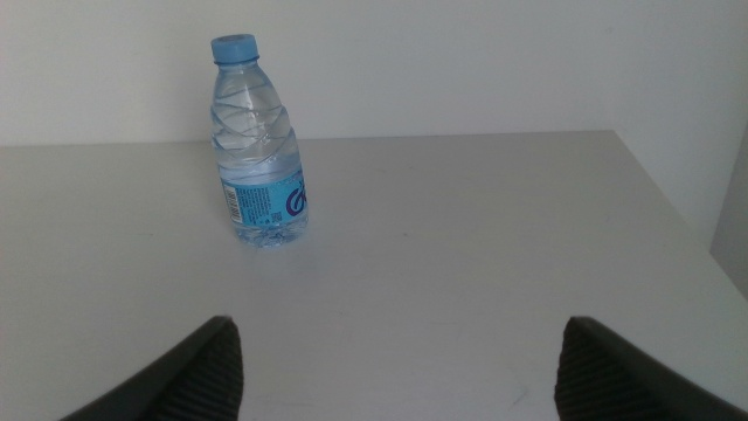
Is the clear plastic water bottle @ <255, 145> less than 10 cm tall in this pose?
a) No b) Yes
a) No
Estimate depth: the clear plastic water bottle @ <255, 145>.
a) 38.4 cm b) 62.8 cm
a) 38.4 cm
